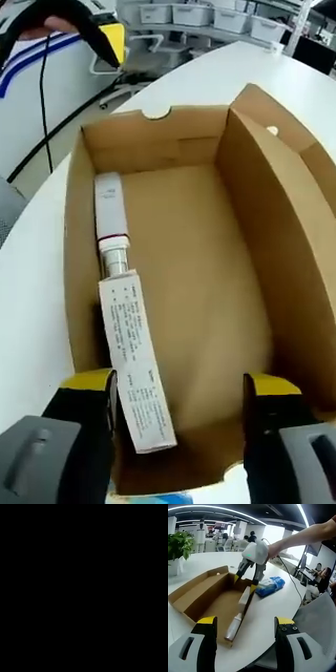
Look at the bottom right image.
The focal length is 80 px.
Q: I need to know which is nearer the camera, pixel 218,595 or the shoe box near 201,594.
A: The shoe box near 201,594 is closer to the camera.
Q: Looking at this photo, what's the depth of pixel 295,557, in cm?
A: Pixel 295,557 sits about 402.7 cm away.
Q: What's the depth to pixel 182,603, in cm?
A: Close to 17.4 cm.
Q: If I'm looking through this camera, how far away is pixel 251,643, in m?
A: It's 0.215 m away.
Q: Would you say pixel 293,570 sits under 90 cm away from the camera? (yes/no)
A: No
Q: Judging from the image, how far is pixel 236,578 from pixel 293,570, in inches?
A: My estimate is 92.3 in.
